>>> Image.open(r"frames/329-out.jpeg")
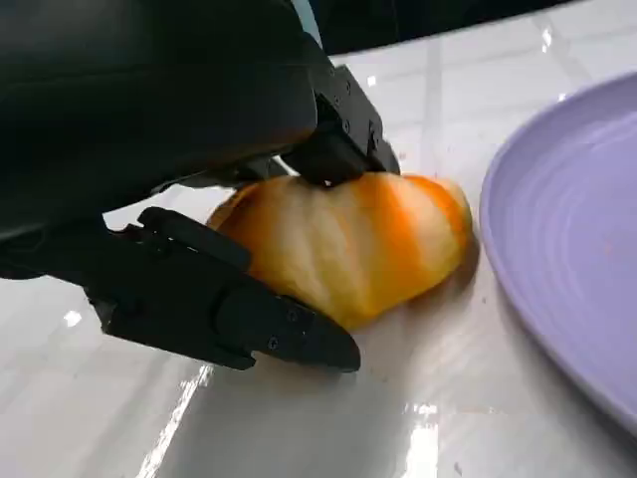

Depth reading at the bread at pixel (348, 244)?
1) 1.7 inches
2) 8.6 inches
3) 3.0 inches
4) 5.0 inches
4)
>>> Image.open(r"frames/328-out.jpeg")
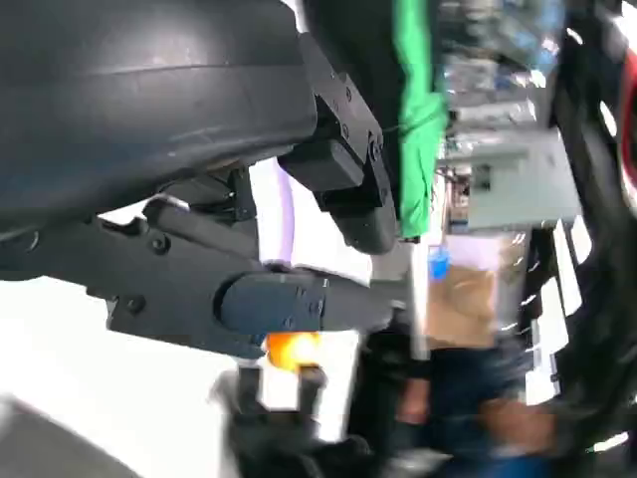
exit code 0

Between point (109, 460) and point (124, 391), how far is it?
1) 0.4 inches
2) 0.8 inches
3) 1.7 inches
3)
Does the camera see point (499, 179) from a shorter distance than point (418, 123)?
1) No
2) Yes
1)
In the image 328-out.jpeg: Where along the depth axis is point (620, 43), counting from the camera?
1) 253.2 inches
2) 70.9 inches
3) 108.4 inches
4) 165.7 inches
4)
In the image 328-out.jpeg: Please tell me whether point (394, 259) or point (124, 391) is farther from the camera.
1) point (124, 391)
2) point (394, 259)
2)
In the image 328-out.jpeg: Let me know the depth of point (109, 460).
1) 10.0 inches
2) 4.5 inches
1)
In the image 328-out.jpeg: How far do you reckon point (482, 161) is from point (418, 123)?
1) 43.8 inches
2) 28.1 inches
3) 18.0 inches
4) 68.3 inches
2)
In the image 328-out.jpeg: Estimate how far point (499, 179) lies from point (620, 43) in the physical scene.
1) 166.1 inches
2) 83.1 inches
1)
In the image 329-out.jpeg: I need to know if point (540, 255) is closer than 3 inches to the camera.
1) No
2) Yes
1)
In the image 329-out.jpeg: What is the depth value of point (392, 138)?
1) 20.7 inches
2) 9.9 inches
2)
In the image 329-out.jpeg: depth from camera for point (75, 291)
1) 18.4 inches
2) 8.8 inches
2)
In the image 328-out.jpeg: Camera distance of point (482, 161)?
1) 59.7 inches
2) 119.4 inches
1)
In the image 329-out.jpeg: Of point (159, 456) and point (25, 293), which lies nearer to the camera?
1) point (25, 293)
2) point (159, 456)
2)
